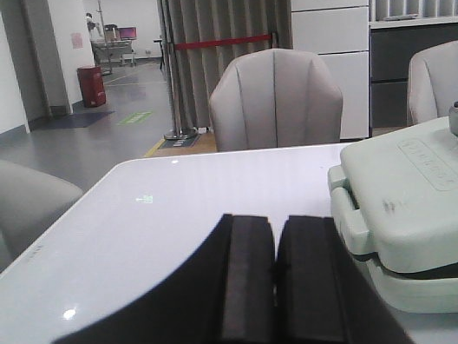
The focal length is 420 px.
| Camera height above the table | 27 centimeters. |
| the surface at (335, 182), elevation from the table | 8 centimeters. |
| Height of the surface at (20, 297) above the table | 0 centimeters. |
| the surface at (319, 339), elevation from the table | 22 centimeters. |
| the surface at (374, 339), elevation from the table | 22 centimeters. |
